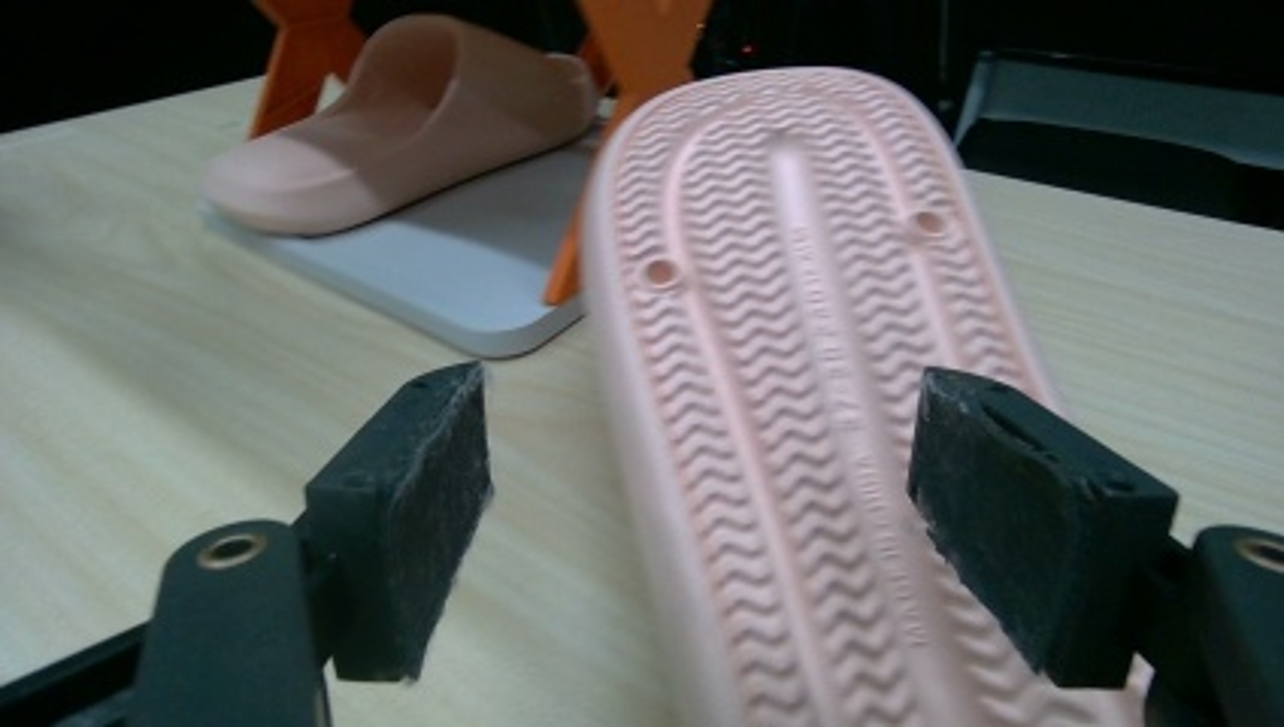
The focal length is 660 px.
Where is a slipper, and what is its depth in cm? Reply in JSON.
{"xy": [461, 101], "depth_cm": 35.9}
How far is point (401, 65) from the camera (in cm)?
38.5
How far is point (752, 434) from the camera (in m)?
0.141
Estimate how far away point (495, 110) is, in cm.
37.5
